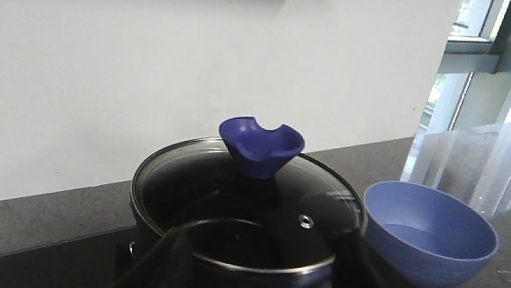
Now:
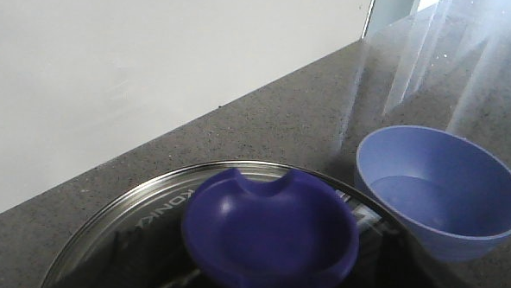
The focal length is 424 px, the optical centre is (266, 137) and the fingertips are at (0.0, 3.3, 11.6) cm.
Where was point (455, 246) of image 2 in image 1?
[428, 262]
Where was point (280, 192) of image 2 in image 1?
[272, 132]
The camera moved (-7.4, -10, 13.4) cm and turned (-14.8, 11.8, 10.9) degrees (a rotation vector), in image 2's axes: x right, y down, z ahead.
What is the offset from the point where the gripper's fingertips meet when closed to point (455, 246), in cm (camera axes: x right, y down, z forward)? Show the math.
Match in image 1: (428, 262)
Lens distortion: small
With the camera's turn undone = (428, 262) rotated by (14.8, -11.8, -10.9) degrees = (339, 124)
Parallax in y = 124 - 246 = -122 px
Pixels from centre = 124 - 137 = -13 px
Depth = (focal length · move down - pixels from centre · move ahead) / parallax = (424 · (-10) - (-13) · 13.4) / (-122) = (-4240 - (-174.2)) / (-122) = -4065.8 / (-122) = 33.3 cm
Right of the camera ≈ 14.7 cm
Down from the camera ≈ 8.4 cm
From the fingertips = (right, down, depth) - fingertips = (14.7, 8.4, 33.3) - (0.0, 3.3, 11.6) = (14.7, 5.1, 21.7) cm
Is that point where the fingertips would close? no
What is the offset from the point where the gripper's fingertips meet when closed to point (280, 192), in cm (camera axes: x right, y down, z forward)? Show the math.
Match in image 1: (272, 132)
Lens distortion: small
With the camera's turn undone = (272, 132) rotated by (14.8, -11.8, -10.9) degrees = (170, 26)
Parallax in y = 26 - 192 = -166 px
Pixels from centre = 26 - 137 = -111 px
Depth = (focal length · move down - pixels from centre · move ahead) / parallax = (424 · (-10) - (-111) · 13.4) / (-166) = (-4240 - (-1487.4)) / (-166) = -2752.6 / (-166) = 16.6 cm
Right of the camera = (x - centre x) · depth / focal length = (280 - 266) · 16.6 / 424 = 0.5 cm
Down from the camera = (y - centre y) · depth / focal length = (192 - 137) · 16.6 / 424 = 2.2 cm
From the fingertips = (right, down, depth) - fingertips = (0.5, 2.2, 16.6) - (0.0, 3.3, 11.6) = (0.5, -1.1, 5.0) cm
Is that point where the fingertips would close? no
